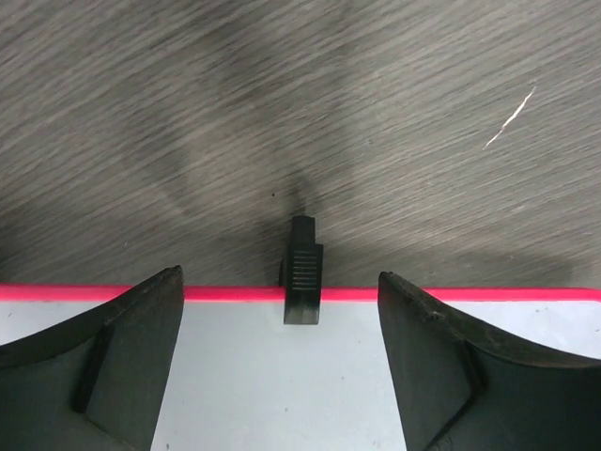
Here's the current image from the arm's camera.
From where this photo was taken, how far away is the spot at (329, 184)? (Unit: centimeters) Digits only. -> 15.9
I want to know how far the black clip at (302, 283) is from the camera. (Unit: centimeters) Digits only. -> 14.6
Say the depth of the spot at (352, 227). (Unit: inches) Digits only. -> 6.9
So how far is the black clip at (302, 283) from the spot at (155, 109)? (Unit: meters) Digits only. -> 0.077
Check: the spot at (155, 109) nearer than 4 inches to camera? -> nope
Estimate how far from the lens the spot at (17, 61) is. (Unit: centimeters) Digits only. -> 11.5
